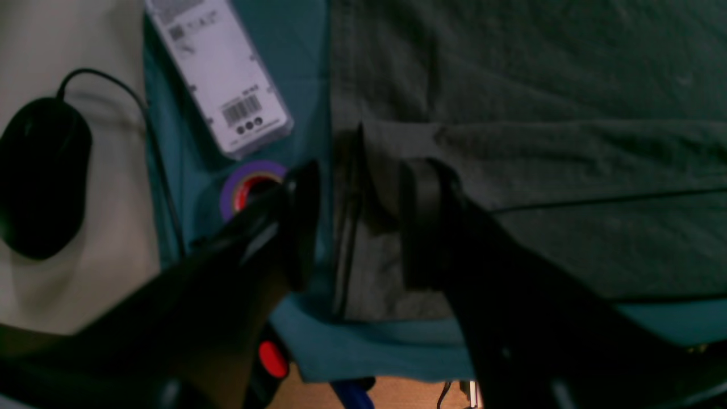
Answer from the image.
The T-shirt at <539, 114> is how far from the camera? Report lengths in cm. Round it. approx. 19 cm
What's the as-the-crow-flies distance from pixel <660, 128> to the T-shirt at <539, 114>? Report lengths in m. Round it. approx. 0.07 m
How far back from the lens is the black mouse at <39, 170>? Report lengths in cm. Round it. approx. 20 cm
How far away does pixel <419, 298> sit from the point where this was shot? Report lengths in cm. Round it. approx. 20 cm
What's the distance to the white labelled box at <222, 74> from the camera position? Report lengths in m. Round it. approx. 0.19 m
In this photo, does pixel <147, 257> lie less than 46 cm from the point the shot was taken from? yes
